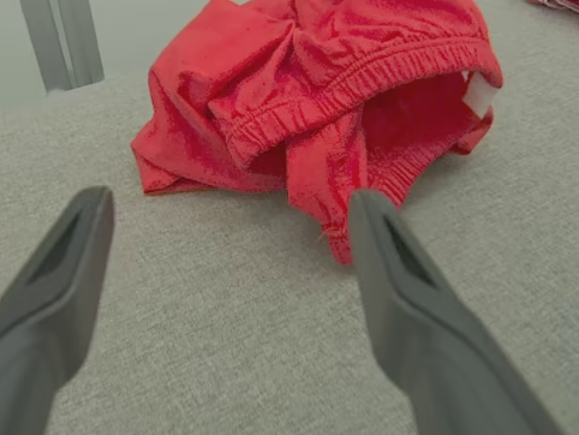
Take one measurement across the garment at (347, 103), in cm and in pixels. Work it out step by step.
Actual span ≈ 15.8 cm
Endpoints: (171, 41), (472, 148)
Span in pixels = √((472 − 171)² + (148 − 41)²) = 319 px
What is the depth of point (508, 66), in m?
0.394
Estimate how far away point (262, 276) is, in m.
0.248
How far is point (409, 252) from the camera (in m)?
0.091
